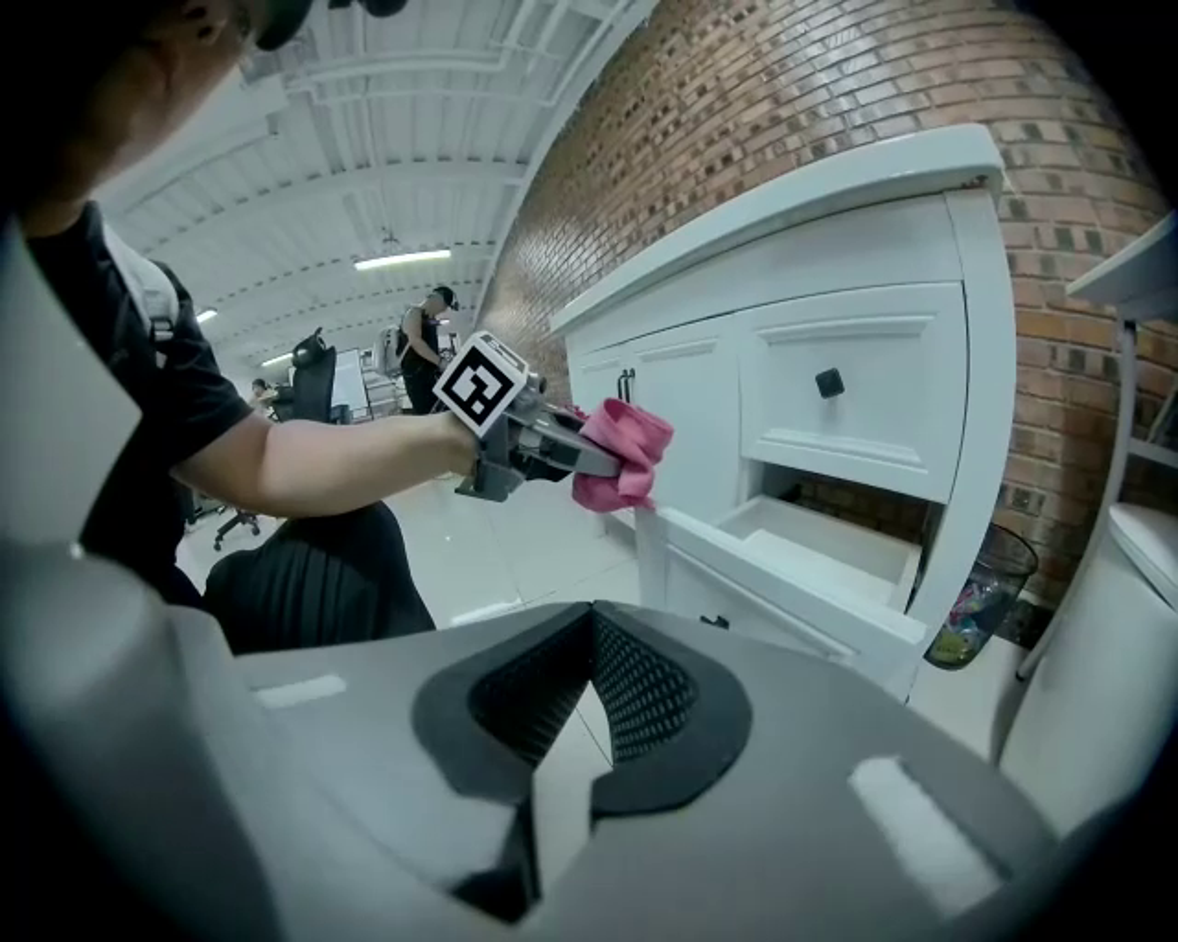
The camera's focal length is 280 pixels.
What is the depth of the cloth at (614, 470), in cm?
28.3
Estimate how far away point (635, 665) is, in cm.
7.5
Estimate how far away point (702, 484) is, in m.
0.508
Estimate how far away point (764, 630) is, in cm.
19.5
